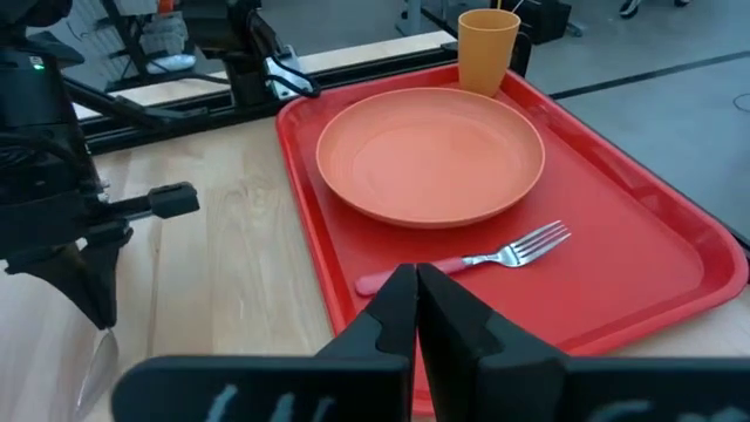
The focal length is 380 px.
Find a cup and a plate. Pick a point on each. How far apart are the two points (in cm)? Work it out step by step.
Cup: at (488, 25), depth ≈ 49.9 cm
Plate: at (430, 156), depth ≈ 45.0 cm
Difference across the image ≈ 20.0 cm
Depth difference = 49.9 - 45.0 = 4.9 cm
Straight-line distance = sqrt(difference across the image^2 + depth difference^2) = sqrt(20.0^2 + 4.9^2) = 20.6 cm
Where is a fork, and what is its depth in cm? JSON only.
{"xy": [527, 247], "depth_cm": 34.9}
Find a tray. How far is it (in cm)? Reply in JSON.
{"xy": [649, 264], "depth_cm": 33.3}
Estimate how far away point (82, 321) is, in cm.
32.0
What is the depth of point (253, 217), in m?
0.400
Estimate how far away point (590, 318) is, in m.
0.301
